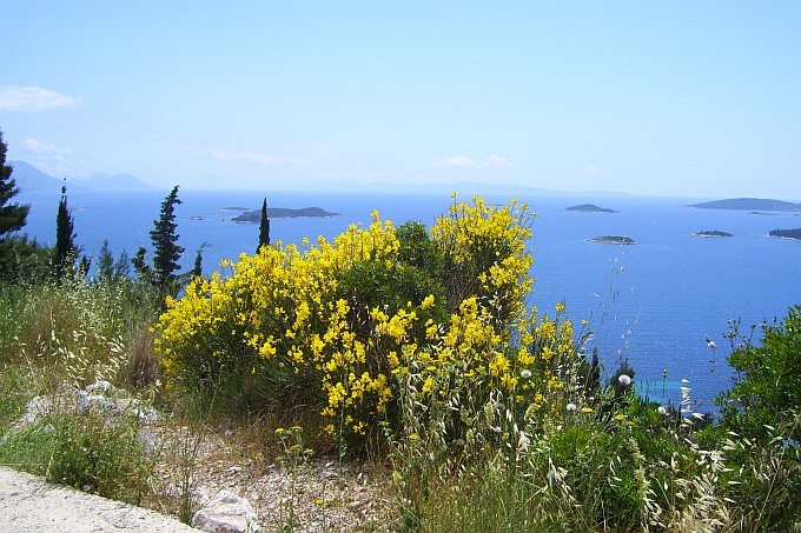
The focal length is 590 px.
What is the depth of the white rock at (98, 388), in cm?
512.5
